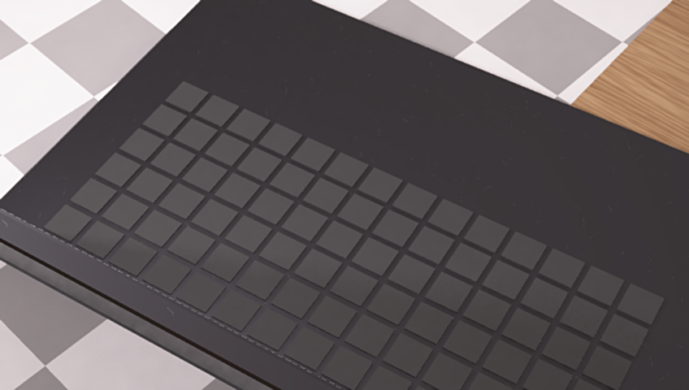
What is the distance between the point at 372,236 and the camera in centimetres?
53.9

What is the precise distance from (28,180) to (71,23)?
0.127m

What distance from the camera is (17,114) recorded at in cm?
60.7

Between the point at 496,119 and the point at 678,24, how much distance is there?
138mm

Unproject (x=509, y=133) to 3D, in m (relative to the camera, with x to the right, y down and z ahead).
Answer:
(0.083, -0.031, 0.580)

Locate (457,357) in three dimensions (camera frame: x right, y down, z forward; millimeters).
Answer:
(49, 70, 498)

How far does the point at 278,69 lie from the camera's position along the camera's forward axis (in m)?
0.608

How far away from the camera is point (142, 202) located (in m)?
0.552

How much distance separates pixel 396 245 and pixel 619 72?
0.176m

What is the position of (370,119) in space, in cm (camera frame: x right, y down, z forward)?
(1.3, -3.8, 58.6)

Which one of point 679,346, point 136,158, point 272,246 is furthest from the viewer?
point 136,158

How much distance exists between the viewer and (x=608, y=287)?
1.707 ft

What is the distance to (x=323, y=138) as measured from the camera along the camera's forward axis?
0.578 metres

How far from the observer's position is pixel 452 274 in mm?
526

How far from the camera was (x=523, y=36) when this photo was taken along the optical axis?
2.115 feet

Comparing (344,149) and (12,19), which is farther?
(12,19)

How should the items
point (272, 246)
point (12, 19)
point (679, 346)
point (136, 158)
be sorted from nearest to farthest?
point (679, 346)
point (272, 246)
point (136, 158)
point (12, 19)

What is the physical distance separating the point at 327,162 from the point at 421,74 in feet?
0.254

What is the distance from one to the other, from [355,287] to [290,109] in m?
0.115

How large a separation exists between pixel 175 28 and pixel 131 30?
0.111 ft

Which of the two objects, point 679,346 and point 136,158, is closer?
point 679,346

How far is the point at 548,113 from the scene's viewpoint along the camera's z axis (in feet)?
1.931
